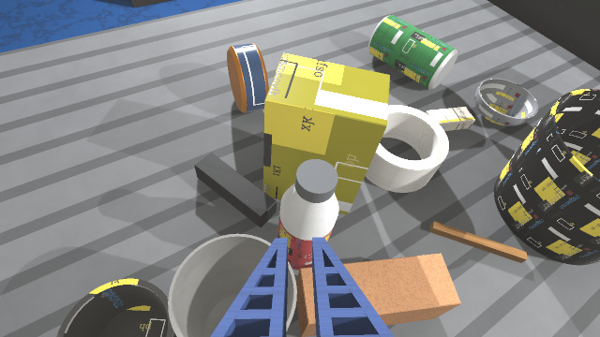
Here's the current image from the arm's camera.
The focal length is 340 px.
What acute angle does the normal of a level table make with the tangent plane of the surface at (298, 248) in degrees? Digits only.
0
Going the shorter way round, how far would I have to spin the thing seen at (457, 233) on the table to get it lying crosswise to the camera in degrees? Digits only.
19
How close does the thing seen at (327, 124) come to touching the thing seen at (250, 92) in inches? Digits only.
2.1
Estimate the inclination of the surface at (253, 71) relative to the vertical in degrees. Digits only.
50
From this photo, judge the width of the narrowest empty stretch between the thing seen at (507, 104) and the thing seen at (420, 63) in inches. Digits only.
2.0
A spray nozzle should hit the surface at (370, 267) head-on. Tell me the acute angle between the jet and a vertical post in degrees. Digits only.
0
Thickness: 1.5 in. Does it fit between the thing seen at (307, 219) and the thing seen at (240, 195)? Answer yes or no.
no
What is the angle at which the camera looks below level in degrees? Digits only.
54
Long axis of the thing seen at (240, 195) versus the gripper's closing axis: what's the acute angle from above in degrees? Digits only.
39
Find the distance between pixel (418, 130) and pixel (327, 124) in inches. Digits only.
8.0
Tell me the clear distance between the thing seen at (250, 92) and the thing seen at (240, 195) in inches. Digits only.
3.0
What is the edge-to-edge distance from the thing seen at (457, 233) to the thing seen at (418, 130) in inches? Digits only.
1.8
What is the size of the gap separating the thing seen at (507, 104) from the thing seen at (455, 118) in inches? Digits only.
0.6
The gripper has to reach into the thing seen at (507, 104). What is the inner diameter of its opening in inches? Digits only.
3.2
